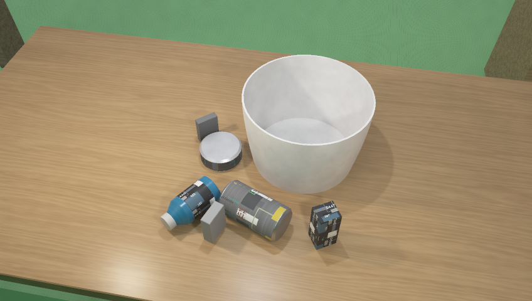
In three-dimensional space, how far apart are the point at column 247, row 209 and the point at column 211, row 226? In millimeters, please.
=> 68 mm
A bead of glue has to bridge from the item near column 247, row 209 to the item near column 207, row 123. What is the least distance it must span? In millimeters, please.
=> 155 mm
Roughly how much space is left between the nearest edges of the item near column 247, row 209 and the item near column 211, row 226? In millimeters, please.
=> 4 mm
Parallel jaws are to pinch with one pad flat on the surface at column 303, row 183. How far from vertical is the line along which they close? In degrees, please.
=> 81 deg
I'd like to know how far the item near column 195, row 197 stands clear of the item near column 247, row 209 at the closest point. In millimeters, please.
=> 11 mm
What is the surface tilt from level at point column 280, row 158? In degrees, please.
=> 85 deg
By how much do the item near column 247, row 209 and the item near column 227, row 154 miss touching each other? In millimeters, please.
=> 60 mm
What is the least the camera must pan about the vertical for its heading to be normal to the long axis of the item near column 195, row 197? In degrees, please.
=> 46 deg
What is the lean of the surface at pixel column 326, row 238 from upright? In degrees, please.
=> 0 deg
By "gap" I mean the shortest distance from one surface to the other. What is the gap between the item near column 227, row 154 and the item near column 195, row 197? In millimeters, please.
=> 44 mm
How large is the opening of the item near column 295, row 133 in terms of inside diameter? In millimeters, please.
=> 236 mm
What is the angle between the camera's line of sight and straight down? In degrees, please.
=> 41 deg
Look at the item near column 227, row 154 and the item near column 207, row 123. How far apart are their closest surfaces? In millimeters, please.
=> 12 mm
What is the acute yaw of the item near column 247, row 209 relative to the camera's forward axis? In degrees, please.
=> 57 deg
